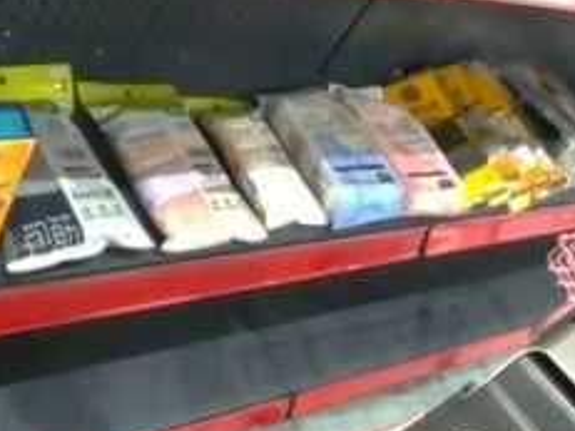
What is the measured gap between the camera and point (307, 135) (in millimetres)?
992

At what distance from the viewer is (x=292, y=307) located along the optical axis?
4.760 ft

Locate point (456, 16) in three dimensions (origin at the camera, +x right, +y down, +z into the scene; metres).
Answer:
(0.245, -0.290, 1.196)

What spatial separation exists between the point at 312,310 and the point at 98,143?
2.336ft

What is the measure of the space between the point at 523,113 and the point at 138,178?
27.41 inches

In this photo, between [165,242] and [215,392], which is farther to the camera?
[215,392]

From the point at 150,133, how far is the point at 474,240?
0.544 m

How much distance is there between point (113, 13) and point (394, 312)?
0.930 meters

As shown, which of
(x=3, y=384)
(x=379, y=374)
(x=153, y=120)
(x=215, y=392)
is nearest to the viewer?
(x=153, y=120)

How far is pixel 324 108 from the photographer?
105.1 centimetres

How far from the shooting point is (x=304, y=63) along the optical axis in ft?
3.616

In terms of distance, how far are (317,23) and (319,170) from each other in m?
0.206

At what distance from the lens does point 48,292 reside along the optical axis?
730 mm

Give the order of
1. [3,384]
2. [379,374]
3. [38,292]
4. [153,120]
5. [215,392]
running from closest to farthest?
[38,292], [153,120], [3,384], [215,392], [379,374]

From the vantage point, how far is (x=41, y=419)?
3.585ft

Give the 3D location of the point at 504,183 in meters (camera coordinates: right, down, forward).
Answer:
(0.302, -0.045, 1.170)

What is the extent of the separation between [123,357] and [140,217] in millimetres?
446

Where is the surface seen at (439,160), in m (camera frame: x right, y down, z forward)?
(0.202, -0.073, 1.113)

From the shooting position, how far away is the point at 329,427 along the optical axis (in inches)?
58.14

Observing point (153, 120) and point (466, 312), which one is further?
point (466, 312)

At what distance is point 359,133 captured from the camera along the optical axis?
105.3cm

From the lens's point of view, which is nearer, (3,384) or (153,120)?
(153,120)

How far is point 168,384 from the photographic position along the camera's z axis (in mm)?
1233
